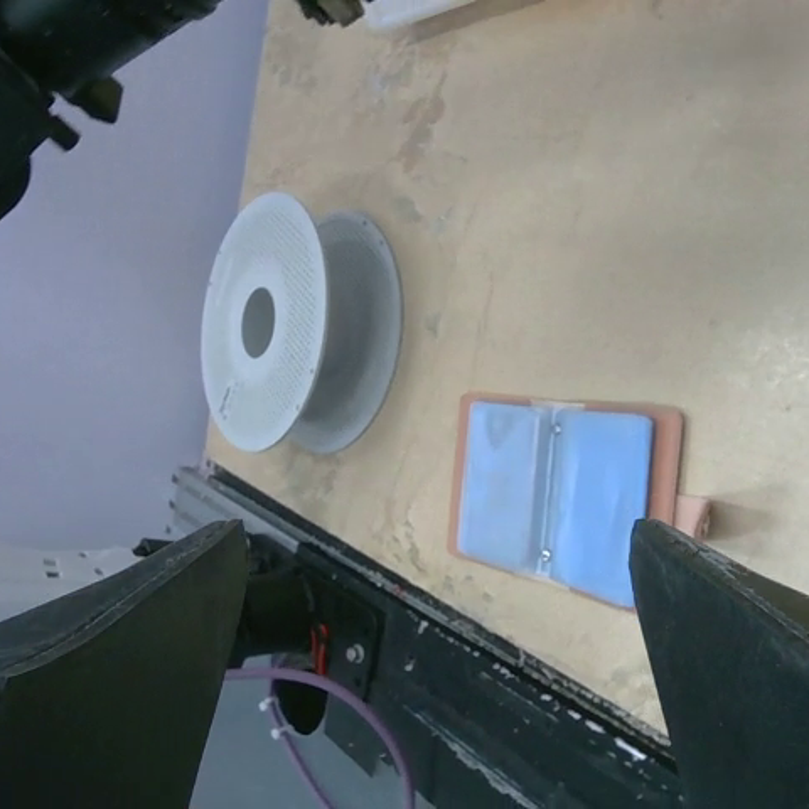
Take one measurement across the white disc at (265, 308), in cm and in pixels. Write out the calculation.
Physical size ≈ 19.5 cm
Endpoints: (255, 451), (274, 192)
Apparent size = sqrt((274 - 255)^2 + (451 - 192)^2) = 260 px
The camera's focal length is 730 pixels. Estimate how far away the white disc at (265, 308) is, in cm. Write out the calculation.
Distance = focal length * physical size / apparent size = 730 * 19.5 / 260 = 54.8 cm
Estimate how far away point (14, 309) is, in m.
0.67
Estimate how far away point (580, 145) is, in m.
0.42
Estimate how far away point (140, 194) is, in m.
0.73
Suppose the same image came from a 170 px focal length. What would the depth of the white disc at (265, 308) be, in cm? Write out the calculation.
Distance = focal length * physical size / apparent size = 170 * 19.5 / 260 = 12.8 cm
